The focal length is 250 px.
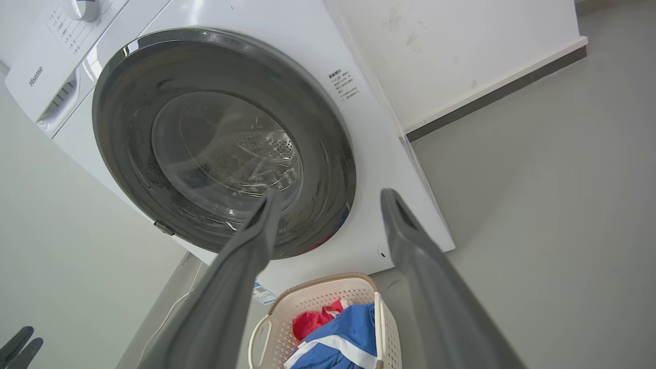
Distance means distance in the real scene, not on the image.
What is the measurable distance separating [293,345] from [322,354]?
0.495 ft

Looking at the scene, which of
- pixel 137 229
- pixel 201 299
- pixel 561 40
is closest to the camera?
pixel 201 299

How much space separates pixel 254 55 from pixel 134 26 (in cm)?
21.0

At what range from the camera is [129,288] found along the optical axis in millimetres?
1108

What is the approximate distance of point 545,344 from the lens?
0.408 metres

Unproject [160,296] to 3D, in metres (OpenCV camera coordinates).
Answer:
(-0.799, 0.559, 1.202)

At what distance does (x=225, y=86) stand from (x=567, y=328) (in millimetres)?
686

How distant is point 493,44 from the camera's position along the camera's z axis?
2.789 feet

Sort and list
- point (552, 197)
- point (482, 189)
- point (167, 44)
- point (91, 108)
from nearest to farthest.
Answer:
point (167, 44), point (91, 108), point (552, 197), point (482, 189)

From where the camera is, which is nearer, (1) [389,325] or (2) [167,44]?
(2) [167,44]

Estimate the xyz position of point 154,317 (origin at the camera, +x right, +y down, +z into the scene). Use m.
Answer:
(-0.794, 0.629, 1.141)

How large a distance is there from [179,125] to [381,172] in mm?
397

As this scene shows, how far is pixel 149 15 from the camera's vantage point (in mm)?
358

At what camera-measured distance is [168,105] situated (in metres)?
0.431

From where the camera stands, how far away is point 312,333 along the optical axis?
1.736ft

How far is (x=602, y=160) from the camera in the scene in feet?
1.857

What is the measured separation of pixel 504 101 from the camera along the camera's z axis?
923 mm

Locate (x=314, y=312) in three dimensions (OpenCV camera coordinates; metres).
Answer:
(-0.028, 0.337, 0.647)

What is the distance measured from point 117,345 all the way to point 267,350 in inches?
34.79

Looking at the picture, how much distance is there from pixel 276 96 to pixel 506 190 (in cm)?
64.3

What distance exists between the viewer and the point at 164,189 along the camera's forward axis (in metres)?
0.545

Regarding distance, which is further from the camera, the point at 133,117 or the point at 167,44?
the point at 133,117

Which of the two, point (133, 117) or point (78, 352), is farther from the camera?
point (78, 352)
